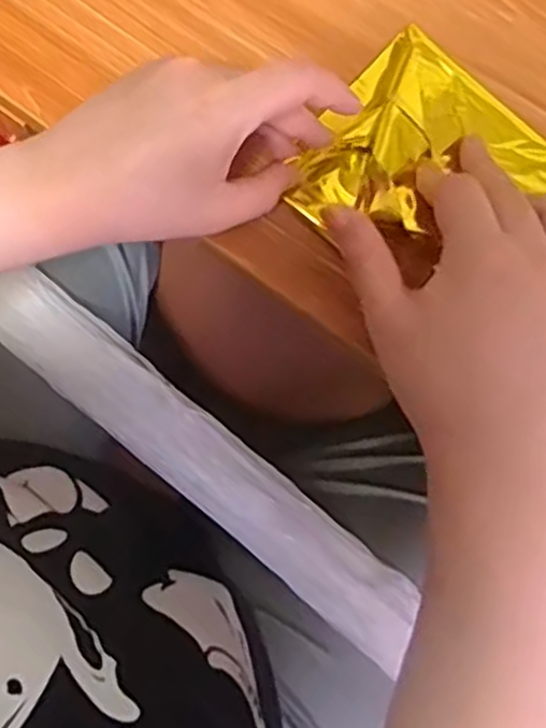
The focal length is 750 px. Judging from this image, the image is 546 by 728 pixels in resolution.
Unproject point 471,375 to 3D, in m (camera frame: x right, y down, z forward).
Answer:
(0.078, 0.002, 0.327)

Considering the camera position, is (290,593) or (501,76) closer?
(501,76)

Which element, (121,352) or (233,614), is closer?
(233,614)

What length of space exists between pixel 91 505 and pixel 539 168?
12.34 inches

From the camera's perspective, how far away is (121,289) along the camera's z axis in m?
0.610

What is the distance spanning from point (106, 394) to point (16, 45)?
0.906 feet

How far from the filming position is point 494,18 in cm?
39.8

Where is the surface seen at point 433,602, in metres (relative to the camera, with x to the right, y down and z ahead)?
(0.063, 0.094, 0.354)

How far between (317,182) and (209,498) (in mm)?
275

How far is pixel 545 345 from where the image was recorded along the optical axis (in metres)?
0.319

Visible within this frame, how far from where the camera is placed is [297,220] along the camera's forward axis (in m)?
0.398

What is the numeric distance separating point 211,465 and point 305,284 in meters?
0.212

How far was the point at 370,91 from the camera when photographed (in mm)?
386

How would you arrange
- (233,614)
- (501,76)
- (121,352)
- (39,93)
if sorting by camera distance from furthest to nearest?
(121,352)
(233,614)
(501,76)
(39,93)

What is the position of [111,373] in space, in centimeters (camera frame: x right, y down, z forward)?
(-12.0, 0.6, 56.1)

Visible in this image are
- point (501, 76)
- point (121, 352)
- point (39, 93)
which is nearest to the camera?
point (39, 93)

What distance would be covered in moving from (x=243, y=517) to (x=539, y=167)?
315 mm

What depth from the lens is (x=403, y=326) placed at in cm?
33.6

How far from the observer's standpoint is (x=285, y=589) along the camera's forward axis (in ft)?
1.857

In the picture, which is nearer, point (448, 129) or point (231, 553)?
point (448, 129)

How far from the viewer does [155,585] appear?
43.6 cm

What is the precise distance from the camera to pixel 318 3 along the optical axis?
1.275ft

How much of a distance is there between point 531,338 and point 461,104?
0.456 ft
